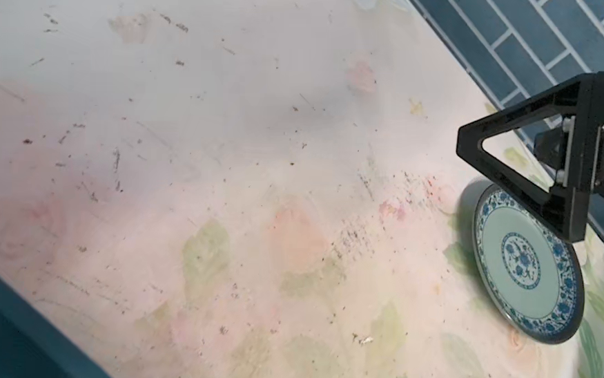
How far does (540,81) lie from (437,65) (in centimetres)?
15.4

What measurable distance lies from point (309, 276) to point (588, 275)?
1.133ft

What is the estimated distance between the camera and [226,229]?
329 millimetres

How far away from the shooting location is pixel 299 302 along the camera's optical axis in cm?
33.0

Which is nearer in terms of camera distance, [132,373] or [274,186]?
[132,373]

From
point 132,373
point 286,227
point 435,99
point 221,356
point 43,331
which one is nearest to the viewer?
point 43,331

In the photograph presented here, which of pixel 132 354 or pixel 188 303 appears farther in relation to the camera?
pixel 188 303

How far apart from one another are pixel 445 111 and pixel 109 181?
12.63 inches

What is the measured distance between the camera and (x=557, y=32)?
1.622 feet

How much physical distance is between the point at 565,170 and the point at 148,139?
10.30 inches

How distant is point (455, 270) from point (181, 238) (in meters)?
0.226

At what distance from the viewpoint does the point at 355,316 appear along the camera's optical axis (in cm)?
34.2

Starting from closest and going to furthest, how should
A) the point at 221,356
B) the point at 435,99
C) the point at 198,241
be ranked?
the point at 221,356
the point at 198,241
the point at 435,99

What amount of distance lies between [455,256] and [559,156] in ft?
0.809

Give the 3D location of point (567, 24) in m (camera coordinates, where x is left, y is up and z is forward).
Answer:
(-0.312, 0.179, 0.482)

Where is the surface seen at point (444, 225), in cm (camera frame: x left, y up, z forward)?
(-13.2, -3.3, 41.4)

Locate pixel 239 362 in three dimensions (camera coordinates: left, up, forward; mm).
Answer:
(33, -95, 300)

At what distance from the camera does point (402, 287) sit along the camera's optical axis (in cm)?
36.9

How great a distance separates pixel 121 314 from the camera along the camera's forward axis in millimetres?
287

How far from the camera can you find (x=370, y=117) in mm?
425

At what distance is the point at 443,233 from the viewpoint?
408 millimetres

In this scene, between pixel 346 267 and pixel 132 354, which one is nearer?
pixel 132 354

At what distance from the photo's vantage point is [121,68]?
343mm
